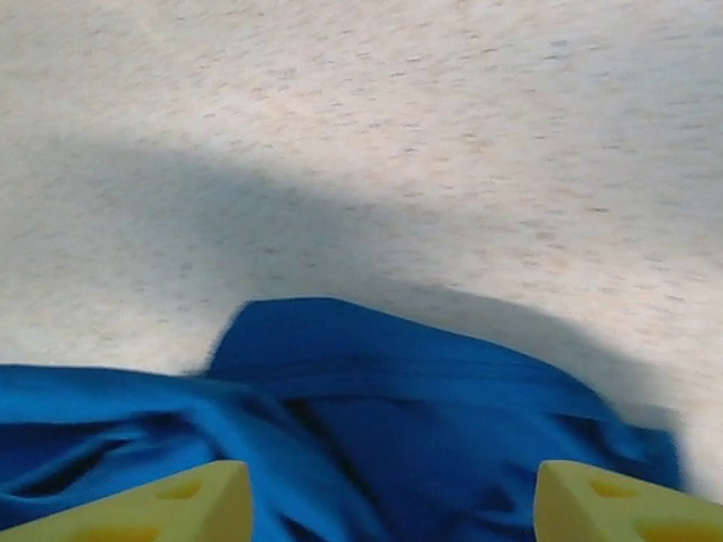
<question>What's the camera depth reading for pixel (220, 140)?</question>
<answer>~38.9 cm</answer>
<question>Ranking pixel (247, 183) and pixel (29, 189) by distance from the camera, which comes out farther?</question>
<answer>pixel (29, 189)</answer>
<question>Say how far pixel (247, 183) is from pixel (339, 399).</question>
<answer>~17.0 cm</answer>
<question>what depth is pixel (249, 301) at</question>
<answer>~34.6 cm</answer>
